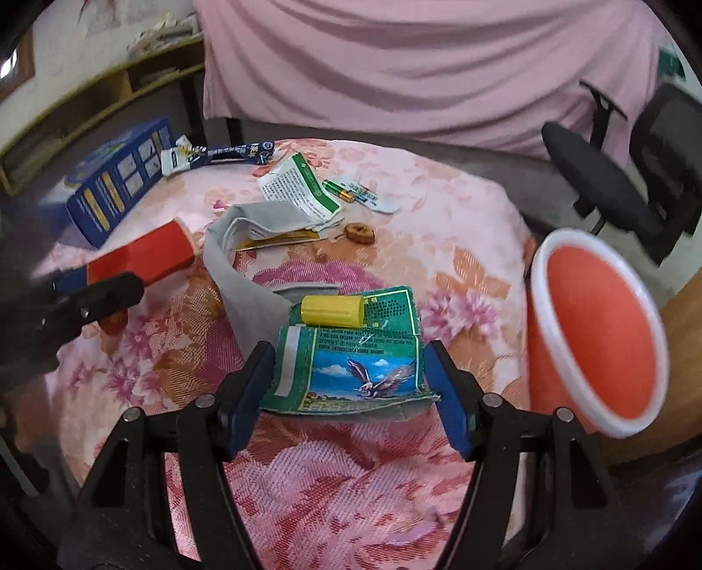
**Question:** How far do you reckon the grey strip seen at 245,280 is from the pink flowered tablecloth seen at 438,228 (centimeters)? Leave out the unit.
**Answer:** 18.2

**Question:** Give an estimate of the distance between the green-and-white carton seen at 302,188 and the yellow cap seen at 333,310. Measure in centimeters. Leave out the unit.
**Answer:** 13.9

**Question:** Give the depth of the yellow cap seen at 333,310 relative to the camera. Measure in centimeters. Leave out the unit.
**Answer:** 12.3

